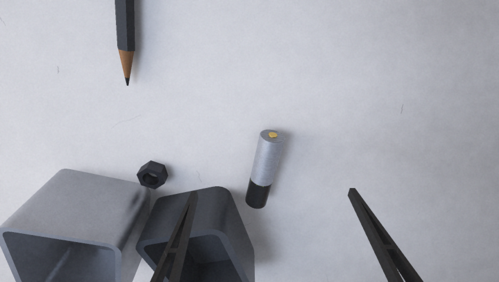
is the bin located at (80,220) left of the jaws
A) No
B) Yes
B
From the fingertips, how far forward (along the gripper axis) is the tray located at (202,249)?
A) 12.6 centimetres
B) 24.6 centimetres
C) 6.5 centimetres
C
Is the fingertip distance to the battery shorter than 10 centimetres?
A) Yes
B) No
A
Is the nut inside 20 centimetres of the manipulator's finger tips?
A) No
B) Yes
B
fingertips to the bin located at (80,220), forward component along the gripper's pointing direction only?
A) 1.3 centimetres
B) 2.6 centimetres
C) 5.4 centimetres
B
